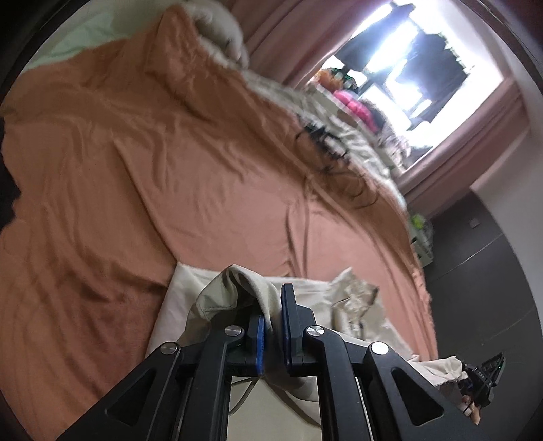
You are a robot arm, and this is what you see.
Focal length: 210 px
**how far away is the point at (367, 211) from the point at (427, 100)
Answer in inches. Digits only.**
65.7

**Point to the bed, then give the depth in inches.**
(169, 169), 12.8 inches

